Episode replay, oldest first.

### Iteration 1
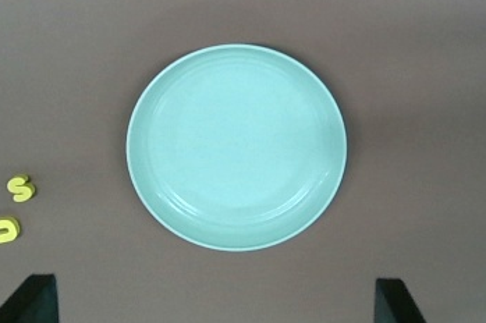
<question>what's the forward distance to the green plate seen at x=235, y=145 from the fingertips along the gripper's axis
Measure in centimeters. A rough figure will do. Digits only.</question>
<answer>34</answer>

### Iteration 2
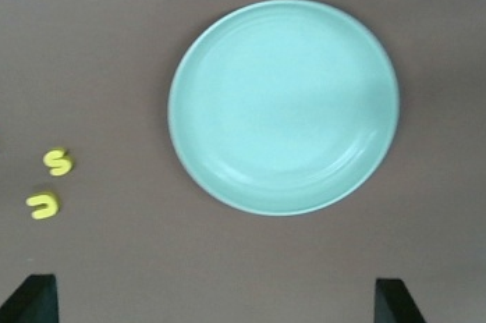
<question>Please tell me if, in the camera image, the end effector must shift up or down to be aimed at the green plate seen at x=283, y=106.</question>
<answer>up</answer>
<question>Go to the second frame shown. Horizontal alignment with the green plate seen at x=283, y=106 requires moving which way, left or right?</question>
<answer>right</answer>
